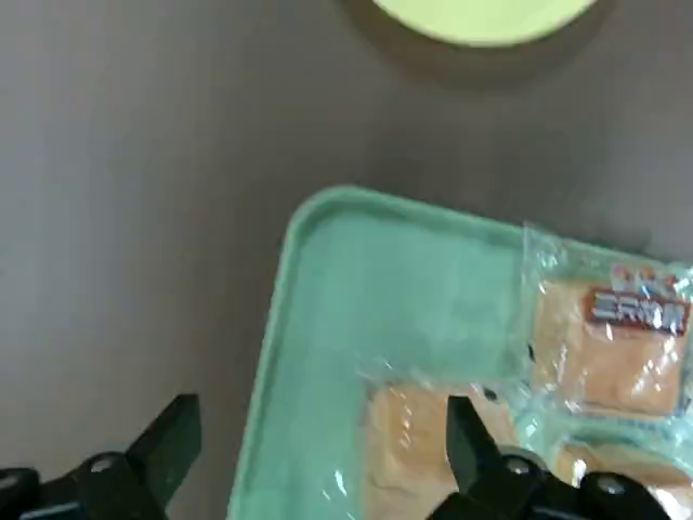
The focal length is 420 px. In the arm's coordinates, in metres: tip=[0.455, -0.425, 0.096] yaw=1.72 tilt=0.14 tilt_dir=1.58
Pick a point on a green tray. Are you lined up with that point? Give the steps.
Green tray: pixel (401, 282)
Where the gripper would land: (314, 328)
Offset right in the image ≈ 0.053 m
Offset up in the image ≈ 0.026 m
Image right, in the arm's axes = (cos(yaw), sin(yaw)) = (cos(1.72), sin(1.72)) = (-0.149, 0.989)
Image up, in the arm's axes = (-sin(yaw), cos(yaw)) = (-0.989, -0.149)
Move = offset right × image right + offset up × image up = 0.053 × (-0.149, 0.989) + 0.026 × (-0.989, -0.149) = (-0.034, 0.049) m
New position = tip + move = (0.455, -0.425) + (-0.034, 0.049) = (0.421, -0.376) m
Distance to move = √((-0.034)² + 0.049²) = 0.060 m
Lined up (within 0.02 m)? 0.060 ≥ 0.02, so no
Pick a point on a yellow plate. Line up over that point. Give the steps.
Yellow plate: pixel (466, 22)
Where the gripper would land: (314, 328)
Offset right in the image ≈ 0.084 m
Offset up in the image ≈ 0.170 m
Image right, in the arm's axes = (cos(yaw), sin(yaw)) = (cos(1.72), sin(1.72)) = (-0.149, 0.989)
Image up, in the arm's axes = (-sin(yaw), cos(yaw)) = (-0.989, -0.149)
Move = offset right × image right + offset up × image up = 0.084 × (-0.149, 0.989) + 0.170 × (-0.989, -0.149) = (-0.181, 0.058) m
New position = tip + move = (0.455, -0.425) + (-0.181, 0.058) = (0.274, -0.367) m
Distance to move = √((-0.181)² + 0.058²) = 0.190 m
Lined up already (within 0.02 m)? 0.190 ≥ 0.02, so no
